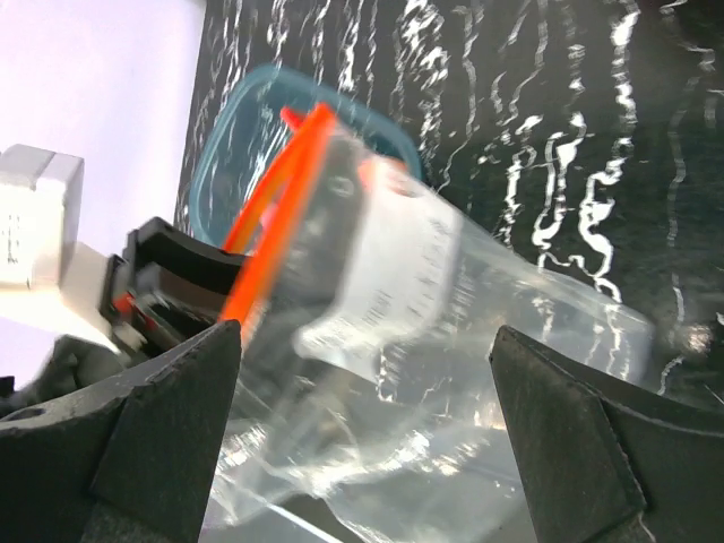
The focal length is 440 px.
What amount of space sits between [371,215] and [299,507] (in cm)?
45.1

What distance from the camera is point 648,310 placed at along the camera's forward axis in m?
0.338

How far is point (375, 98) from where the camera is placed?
0.540 m

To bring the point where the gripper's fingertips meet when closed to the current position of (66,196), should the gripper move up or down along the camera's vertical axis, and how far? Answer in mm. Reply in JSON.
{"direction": "up", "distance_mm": 47}

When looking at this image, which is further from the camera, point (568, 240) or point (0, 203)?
point (568, 240)

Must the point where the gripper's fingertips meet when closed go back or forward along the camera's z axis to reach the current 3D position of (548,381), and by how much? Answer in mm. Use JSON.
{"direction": "back", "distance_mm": 47}

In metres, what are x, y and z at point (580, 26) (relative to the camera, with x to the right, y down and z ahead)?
(0.194, -0.226, 0.396)

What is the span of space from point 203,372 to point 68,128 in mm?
802

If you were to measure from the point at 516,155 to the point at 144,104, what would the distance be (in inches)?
28.01

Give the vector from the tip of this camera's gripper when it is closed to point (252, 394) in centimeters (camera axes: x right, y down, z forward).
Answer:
(-5.0, 3.4, 5.2)

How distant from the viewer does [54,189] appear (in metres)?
0.148

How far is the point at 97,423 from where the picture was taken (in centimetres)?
7.2

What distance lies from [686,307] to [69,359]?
38.9cm

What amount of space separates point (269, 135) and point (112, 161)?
32.7 cm

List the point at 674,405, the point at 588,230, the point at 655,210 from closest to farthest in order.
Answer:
the point at 674,405, the point at 655,210, the point at 588,230

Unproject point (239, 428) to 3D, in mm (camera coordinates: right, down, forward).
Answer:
(-59, 70, 203)

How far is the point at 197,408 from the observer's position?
11.3 cm

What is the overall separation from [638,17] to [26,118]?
0.817 metres

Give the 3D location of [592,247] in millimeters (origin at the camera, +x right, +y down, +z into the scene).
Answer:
(189, -24, 369)

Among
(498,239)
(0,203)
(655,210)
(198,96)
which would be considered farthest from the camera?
(198,96)

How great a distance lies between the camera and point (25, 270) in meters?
0.153

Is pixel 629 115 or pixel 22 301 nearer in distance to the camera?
pixel 22 301

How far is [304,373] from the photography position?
0.729 feet

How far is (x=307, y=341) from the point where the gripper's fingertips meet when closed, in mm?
71

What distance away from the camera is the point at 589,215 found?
37.3 centimetres

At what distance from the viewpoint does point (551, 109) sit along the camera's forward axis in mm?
404

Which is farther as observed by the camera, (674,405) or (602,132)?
(602,132)
